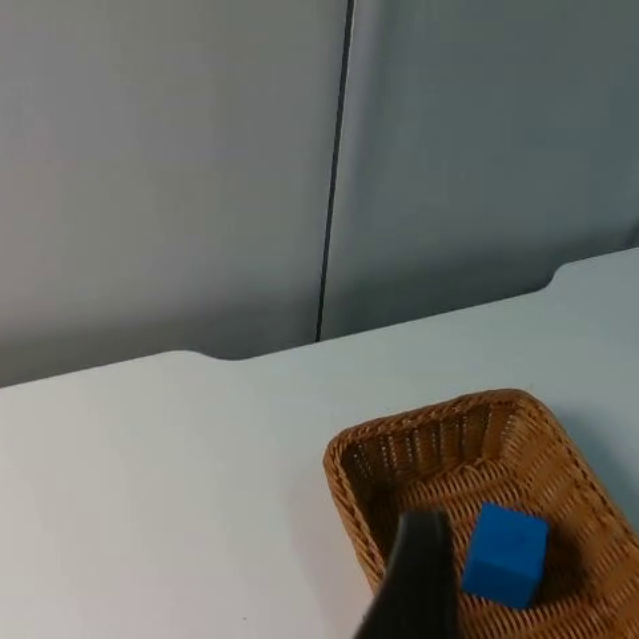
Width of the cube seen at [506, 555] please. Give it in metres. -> 0.052 metres
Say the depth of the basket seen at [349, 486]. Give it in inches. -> 23.4 inches
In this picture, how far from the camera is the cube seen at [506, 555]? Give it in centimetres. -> 57.2 centimetres
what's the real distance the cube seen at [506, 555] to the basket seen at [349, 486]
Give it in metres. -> 0.121 metres
